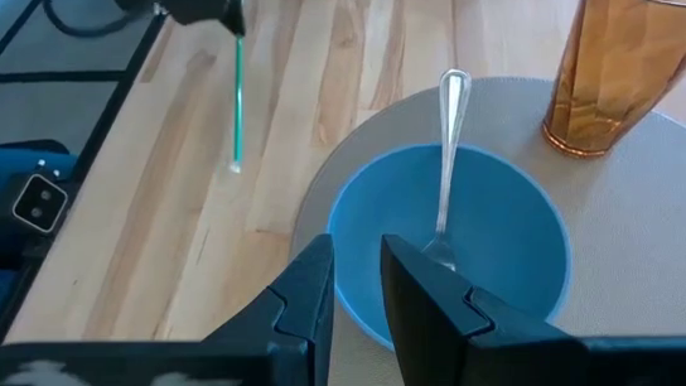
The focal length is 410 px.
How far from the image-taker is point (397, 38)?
46.8 cm

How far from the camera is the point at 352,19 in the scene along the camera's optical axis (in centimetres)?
49.4

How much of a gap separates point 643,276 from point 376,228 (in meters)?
0.197

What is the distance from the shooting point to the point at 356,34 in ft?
1.573

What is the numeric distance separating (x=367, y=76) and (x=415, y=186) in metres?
0.181

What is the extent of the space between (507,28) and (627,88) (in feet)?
0.670

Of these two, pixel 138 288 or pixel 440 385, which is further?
pixel 138 288

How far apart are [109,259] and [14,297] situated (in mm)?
88

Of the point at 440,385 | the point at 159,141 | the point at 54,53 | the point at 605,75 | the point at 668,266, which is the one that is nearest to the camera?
the point at 440,385

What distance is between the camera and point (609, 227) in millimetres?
328

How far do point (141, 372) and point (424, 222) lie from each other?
30.0 cm

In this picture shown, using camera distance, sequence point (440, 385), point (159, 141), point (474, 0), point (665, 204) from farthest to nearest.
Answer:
point (474, 0) → point (159, 141) → point (665, 204) → point (440, 385)

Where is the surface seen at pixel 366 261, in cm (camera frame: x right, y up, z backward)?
(1.7, -5.1, -30.7)

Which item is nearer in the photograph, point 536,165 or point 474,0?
point 536,165

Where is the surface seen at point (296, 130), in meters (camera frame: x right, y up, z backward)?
(-0.047, 0.063, -0.414)

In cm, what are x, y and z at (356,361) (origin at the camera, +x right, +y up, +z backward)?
(0.9, -12.1, -29.7)

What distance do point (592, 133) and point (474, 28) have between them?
0.637 feet

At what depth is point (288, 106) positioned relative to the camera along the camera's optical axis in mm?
432

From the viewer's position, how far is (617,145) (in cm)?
36.5

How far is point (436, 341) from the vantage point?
2.85 inches

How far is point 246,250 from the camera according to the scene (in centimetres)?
35.1

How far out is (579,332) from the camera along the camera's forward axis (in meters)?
0.292

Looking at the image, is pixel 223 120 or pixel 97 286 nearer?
pixel 97 286
